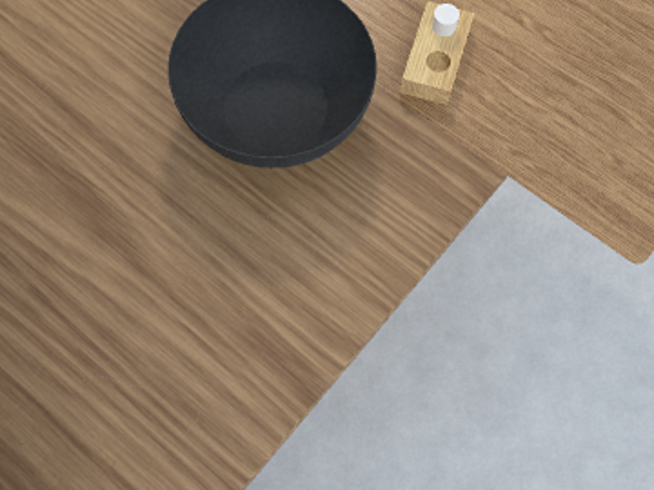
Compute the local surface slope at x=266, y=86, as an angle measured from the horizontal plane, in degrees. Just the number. 0
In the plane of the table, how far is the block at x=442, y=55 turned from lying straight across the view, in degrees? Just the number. 73
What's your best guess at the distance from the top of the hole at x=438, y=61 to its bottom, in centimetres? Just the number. 1.8
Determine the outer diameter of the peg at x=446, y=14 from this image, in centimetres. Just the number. 3.0
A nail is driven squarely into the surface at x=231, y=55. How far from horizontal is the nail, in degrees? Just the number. 46
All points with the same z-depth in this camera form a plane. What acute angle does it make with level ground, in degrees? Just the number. 21
